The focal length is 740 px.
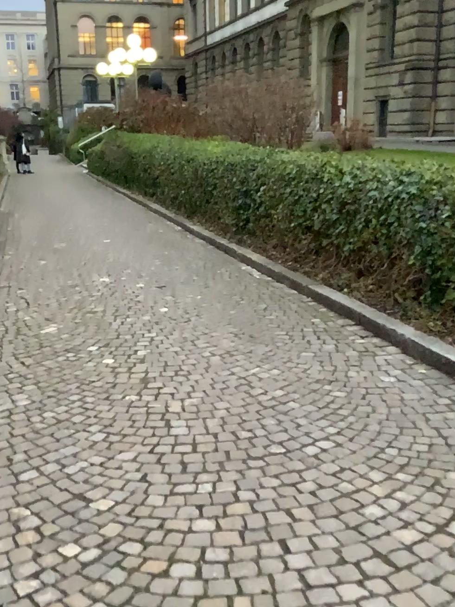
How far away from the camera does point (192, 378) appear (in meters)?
4.40

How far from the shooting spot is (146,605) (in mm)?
2304

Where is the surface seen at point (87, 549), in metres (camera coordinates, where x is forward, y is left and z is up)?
(2.64, 0.51, -0.90)

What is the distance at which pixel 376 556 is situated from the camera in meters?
2.55

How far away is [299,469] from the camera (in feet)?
10.7

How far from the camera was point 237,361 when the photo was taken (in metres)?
4.69

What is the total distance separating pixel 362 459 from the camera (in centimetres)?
334

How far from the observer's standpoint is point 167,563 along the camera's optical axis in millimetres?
2539

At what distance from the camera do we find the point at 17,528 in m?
2.80

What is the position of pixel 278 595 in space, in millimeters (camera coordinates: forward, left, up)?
(2345, -168, -949)

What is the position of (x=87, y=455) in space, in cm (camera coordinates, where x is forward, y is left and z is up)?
(343, 66, -72)

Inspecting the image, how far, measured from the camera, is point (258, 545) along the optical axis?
2638mm
